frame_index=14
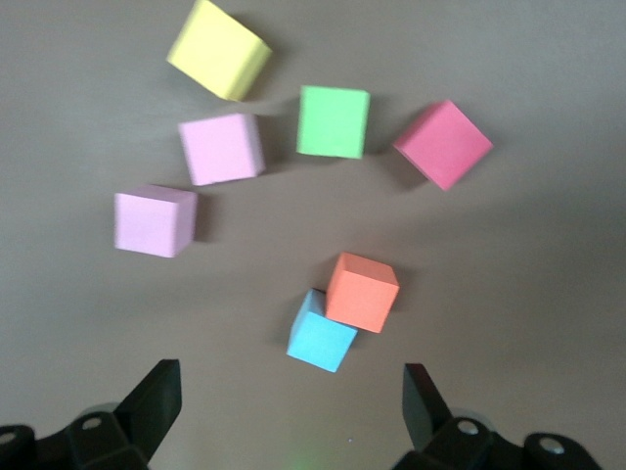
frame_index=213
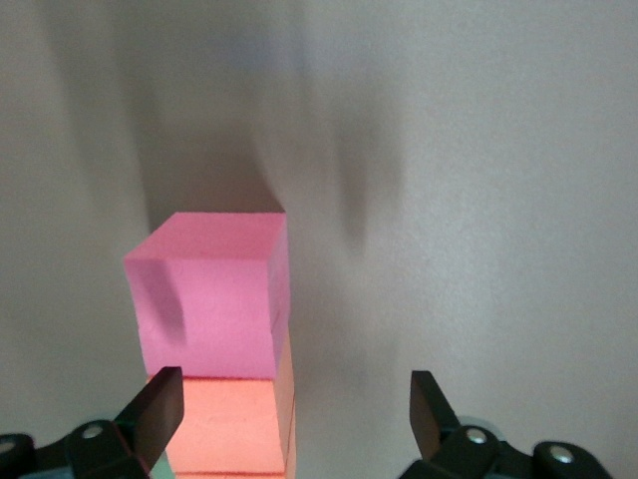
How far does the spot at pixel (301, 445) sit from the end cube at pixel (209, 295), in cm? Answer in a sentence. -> The end cube at pixel (209, 295) and the spot at pixel (301, 445) are 16.6 centimetres apart.
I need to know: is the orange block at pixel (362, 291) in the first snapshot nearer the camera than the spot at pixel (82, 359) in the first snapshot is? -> Yes
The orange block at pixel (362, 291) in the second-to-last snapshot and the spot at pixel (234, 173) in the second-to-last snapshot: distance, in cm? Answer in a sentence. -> The distance from the orange block at pixel (362, 291) in the second-to-last snapshot to the spot at pixel (234, 173) in the second-to-last snapshot is 17.7 centimetres.
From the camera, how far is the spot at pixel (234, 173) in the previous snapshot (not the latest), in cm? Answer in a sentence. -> Measured from the camera, the spot at pixel (234, 173) in the previous snapshot (not the latest) is 36.5 centimetres away.
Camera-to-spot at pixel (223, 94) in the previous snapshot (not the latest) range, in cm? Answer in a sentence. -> Relative to the camera, the spot at pixel (223, 94) in the previous snapshot (not the latest) sits at a depth of 34.9 centimetres.
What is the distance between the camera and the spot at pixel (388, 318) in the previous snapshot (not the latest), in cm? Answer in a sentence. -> From the look of it, the spot at pixel (388, 318) in the previous snapshot (not the latest) is 47.3 centimetres from the camera.
